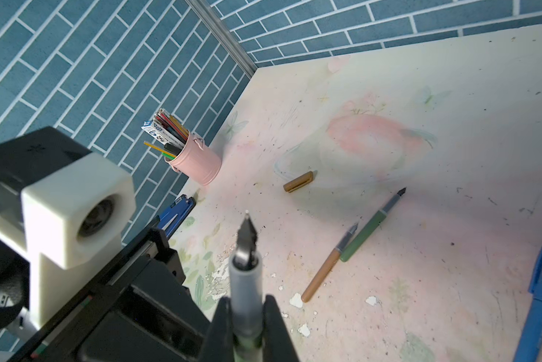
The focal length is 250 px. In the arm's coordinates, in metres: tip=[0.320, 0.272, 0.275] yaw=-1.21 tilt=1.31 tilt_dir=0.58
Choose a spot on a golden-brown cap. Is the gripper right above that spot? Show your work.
Golden-brown cap: at (297, 181)
Going straight down, the gripper lands: below the picture
Error right in the picture ~ -0.073 m
Error up in the picture ~ 0.263 m
Picture right, in the arm's axes = (cos(yaw), sin(yaw)) = (cos(-1.21), sin(-1.21)) = (0.353, -0.936)
Picture up, in the arm's axes = (-sin(yaw), cos(yaw)) = (0.936, 0.353)
Move = error right * picture right + error up * picture up = -0.073 * (0.353, -0.936) + 0.263 * (0.936, 0.353) = (0.220, 0.161) m
Target = tip + move = (0.320, 0.272) + (0.220, 0.161) = (0.540, 0.433) m
Length of the move = sqrt(0.220**2 + 0.161**2) = 0.273 m
Lined up (within 0.02 m)? 0.273 >= 0.02, so no
